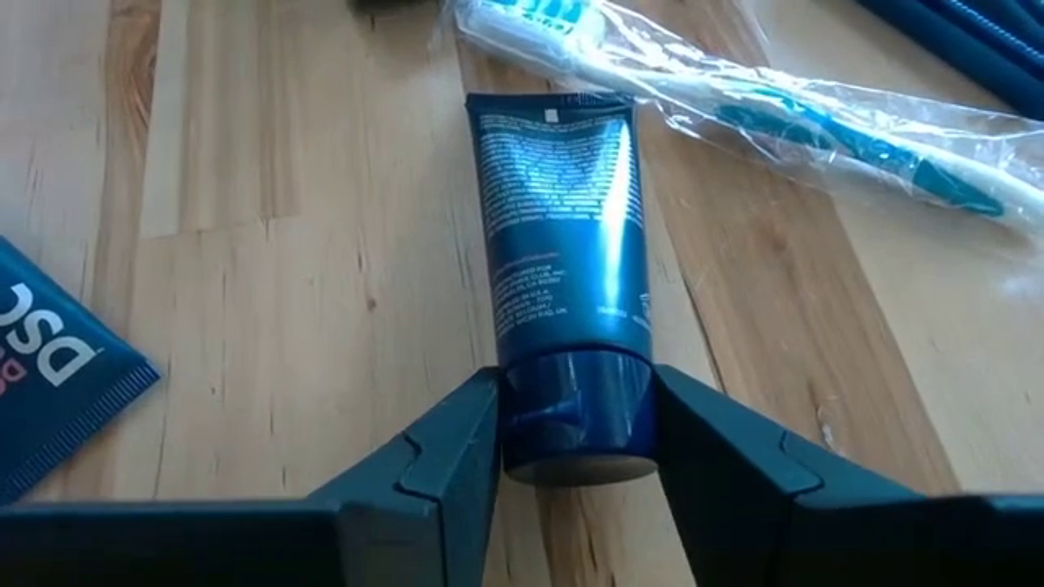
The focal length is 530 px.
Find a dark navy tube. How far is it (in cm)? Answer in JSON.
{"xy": [561, 194], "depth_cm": 11.2}
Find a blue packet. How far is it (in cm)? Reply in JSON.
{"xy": [48, 375], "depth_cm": 11.1}
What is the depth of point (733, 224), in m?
0.131
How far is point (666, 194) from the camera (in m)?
0.134
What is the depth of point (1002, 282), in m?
0.124
